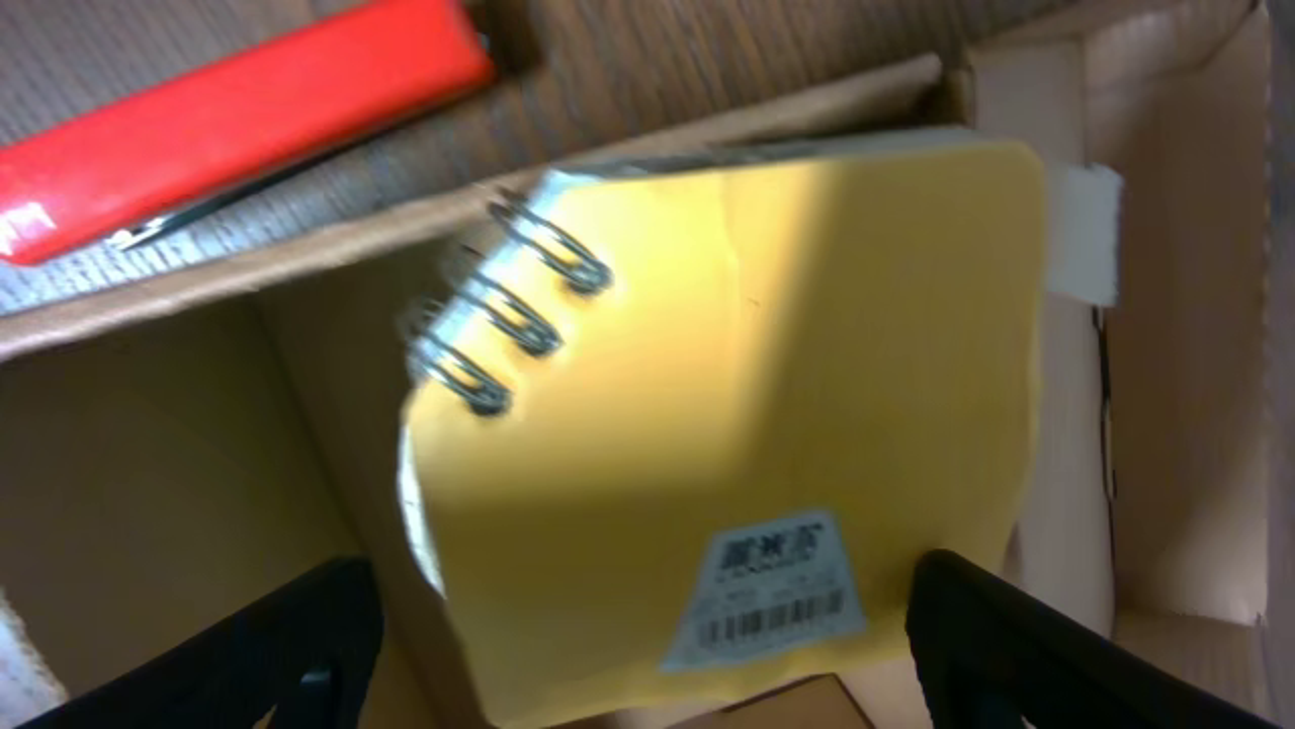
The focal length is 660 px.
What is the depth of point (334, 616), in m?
0.083
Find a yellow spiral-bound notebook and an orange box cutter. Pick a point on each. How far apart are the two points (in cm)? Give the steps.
Yellow spiral-bound notebook: at (721, 412), depth ≈ 7.8 cm
Orange box cutter: at (294, 98), depth ≈ 12.9 cm
Gap in the image plane ≈ 9.7 cm
Depth gap = 12.9 - 7.8 = 5.1 cm
Distance = √(gap in the image plane² + depth gap²) = √(9.7² + 5.1²) = 11.0 cm
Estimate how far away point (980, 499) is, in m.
0.090
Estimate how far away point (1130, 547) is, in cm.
22.0
